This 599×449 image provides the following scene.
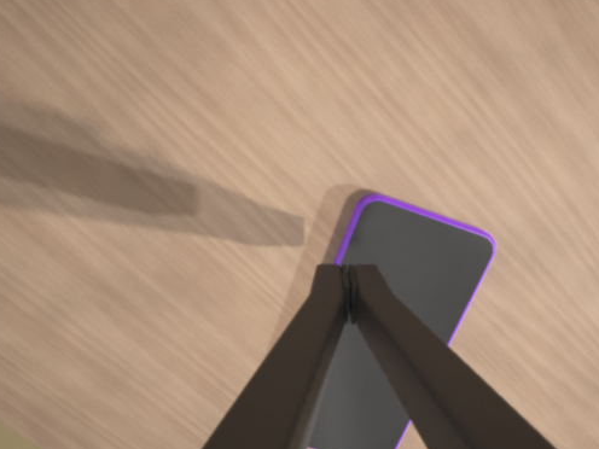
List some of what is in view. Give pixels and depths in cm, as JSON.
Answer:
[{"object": "phone", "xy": [428, 284], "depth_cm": 16.2}]

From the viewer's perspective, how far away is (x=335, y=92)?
0.15m

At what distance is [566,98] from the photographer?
14.1 centimetres

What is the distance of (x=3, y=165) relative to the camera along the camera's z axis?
0.542 feet

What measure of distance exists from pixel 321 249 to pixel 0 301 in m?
0.16

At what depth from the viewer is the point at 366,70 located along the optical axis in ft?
0.47

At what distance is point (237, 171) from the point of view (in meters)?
0.16

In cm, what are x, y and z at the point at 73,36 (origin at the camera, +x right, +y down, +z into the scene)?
(-9.4, -7.9, 14.7)

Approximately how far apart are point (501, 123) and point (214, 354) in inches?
7.15

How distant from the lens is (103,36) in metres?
0.15

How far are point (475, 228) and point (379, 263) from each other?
4.7 centimetres

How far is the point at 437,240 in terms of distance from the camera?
155 mm

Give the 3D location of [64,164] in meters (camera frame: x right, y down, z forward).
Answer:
(-0.106, -0.028, 0.163)

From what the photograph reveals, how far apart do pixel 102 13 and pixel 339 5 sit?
9.9cm

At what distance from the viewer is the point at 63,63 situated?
150 millimetres
